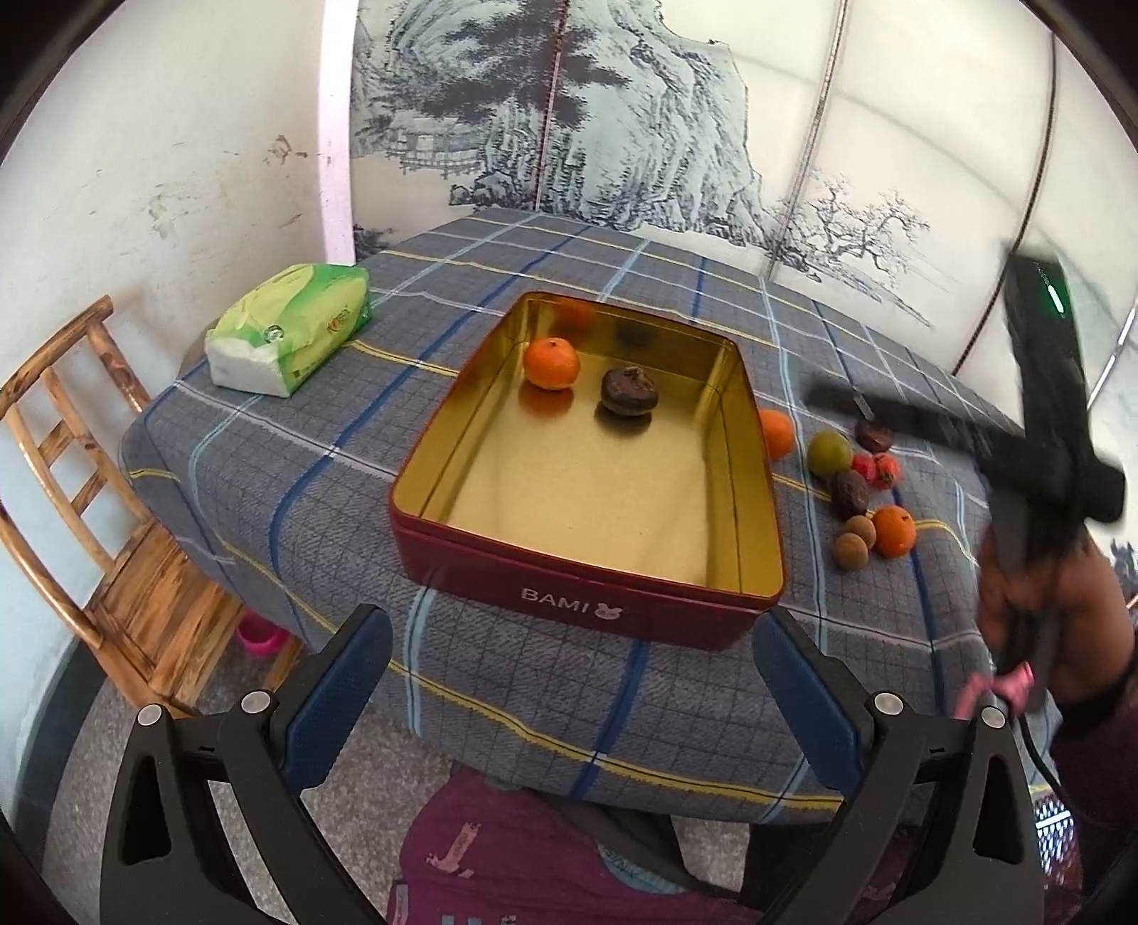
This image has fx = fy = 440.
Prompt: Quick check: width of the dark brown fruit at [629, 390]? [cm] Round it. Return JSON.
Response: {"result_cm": 4}

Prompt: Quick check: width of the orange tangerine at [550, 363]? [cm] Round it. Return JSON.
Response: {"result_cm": 4}

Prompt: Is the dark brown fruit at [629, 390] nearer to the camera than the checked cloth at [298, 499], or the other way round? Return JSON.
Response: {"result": "checked cloth"}

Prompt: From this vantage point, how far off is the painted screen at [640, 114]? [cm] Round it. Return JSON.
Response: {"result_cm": 59}

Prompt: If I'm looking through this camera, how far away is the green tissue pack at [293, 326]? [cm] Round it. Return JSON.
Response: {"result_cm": 27}

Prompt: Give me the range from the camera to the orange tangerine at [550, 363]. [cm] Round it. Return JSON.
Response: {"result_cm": 29}

